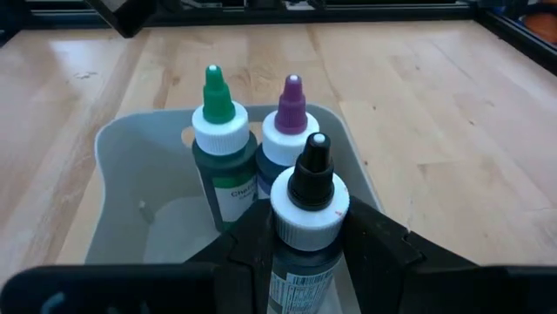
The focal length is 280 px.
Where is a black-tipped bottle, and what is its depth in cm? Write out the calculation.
Pixel: (310, 197)
Edges: (276, 222), (341, 223)
Size in the image = √((341 - 276)² + (223 - 222)²) = 65 px
Real size ≈ 2.1 cm
Depth = focal length × real size / size in the image = 280 × 2.1 / 65 = 9.0 cm
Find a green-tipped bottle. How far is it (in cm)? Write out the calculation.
Pixel: (224, 143)
Edges: (194, 155), (254, 136)
Size in the image = √((254 - 194)² + (155 - 136)²) = 63 px
Real size ≈ 3.1 cm
Depth = focal length × real size / size in the image = 280 × 3.1 / 63 = 13.8 cm
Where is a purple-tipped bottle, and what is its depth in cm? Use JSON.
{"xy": [289, 126], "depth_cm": 12.4}
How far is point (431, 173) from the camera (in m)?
0.246
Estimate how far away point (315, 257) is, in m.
0.095
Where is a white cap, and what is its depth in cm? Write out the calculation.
Pixel: (308, 228)
Edges: (271, 203), (343, 217)
Size in the image = √((343 - 271)² + (217 - 203)²) = 73 px
Real size ≈ 2.3 cm
Depth = focal length × real size / size in the image = 280 × 2.3 / 73 = 8.8 cm
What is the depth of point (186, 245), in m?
0.194
